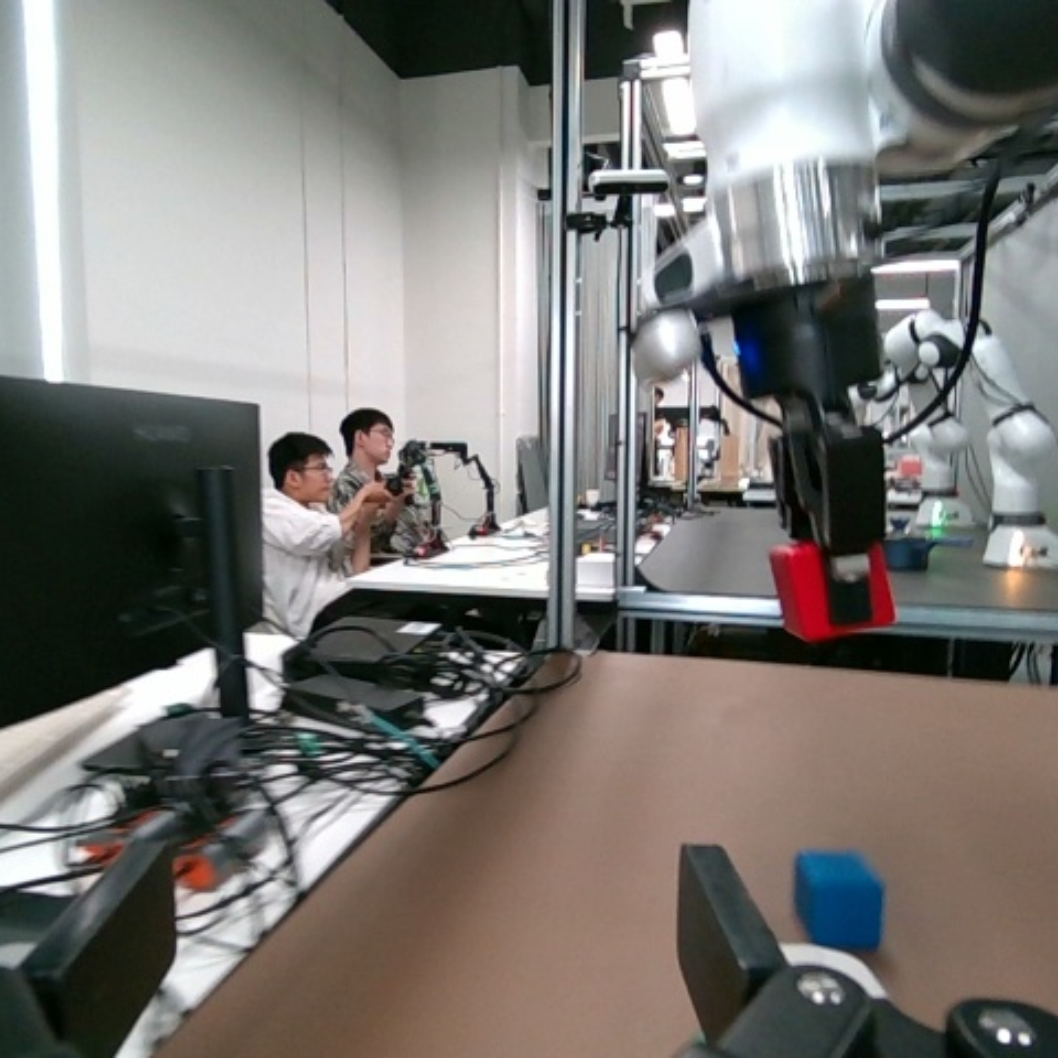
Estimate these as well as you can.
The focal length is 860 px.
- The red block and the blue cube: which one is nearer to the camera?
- the red block
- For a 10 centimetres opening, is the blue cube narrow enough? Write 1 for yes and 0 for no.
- 1
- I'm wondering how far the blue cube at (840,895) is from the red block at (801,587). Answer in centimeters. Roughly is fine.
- 29 centimetres
